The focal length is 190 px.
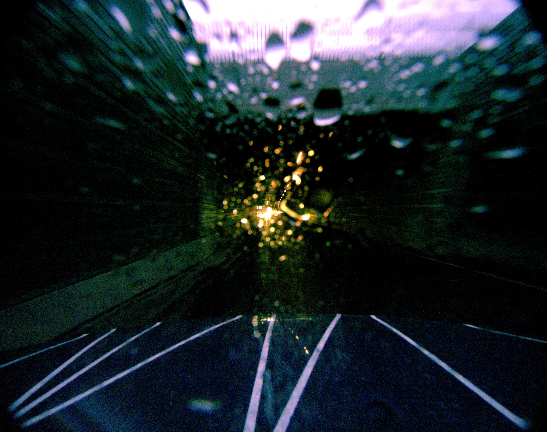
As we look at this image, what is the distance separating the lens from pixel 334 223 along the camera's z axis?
62.3 ft

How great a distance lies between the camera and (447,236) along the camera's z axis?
246 inches

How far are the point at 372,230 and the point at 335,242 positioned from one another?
2.27m

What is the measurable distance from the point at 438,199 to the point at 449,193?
1.56 feet

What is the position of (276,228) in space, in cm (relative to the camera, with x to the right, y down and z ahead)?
(22, 115, 2101)

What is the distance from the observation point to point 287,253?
8.33m

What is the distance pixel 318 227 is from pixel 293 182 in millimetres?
5717

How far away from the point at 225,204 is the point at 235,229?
2.96 metres

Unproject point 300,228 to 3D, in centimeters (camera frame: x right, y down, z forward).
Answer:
(271, 114, 2023)

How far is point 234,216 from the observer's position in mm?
12798

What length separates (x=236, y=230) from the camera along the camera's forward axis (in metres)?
13.5

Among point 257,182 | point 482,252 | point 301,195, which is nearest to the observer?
point 482,252

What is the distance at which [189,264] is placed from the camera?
213 inches

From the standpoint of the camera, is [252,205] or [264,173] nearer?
[264,173]

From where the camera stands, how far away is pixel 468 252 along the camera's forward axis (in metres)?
5.56

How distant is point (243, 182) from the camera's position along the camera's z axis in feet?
53.9

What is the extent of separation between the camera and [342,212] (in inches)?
653

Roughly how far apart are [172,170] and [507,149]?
841 centimetres

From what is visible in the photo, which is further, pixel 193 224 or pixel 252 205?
pixel 252 205

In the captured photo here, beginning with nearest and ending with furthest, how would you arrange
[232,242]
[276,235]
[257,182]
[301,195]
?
[232,242], [276,235], [257,182], [301,195]

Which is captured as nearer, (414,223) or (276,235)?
(414,223)

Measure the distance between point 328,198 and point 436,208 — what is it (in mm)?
14409

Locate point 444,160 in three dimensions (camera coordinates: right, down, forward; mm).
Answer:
(5642, -1899, 6379)
